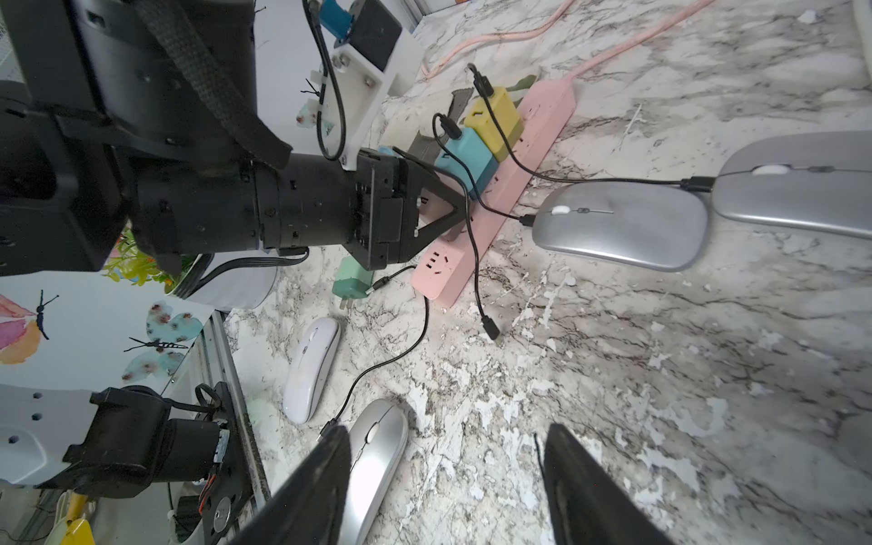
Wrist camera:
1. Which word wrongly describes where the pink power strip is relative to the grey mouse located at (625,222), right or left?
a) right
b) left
a
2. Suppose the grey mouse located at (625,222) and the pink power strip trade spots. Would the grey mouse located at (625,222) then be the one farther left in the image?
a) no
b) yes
b
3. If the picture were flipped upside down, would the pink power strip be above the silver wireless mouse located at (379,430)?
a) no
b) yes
a
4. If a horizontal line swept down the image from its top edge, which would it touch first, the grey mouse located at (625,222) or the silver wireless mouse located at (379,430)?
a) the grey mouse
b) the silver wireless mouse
a
